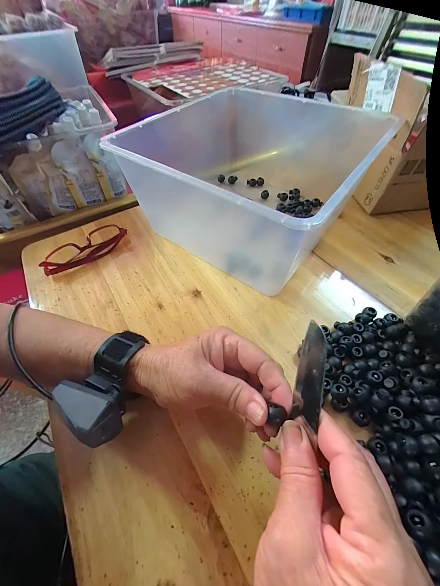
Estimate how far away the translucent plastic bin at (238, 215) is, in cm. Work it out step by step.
Opposite edges: (103, 137), (295, 272)
Real size ≈ 39.6 cm
Size in the image = √((295 - 103)² + (272 - 137)²) = 235 px
Focal length ≈ 230 px
Depth = focal length × real size / size in the image = 230 × 39.6 / 235 = 38.8 cm
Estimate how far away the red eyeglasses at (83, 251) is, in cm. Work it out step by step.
Opposite edges: (43, 271), (126, 229)
Real size ≈ 14.7 cm
Size in the image = √((126 - 43)² + (271 - 229)²) = 93 px
Depth = focal length × real size / size in the image = 230 × 14.7 / 93 = 36.4 cm
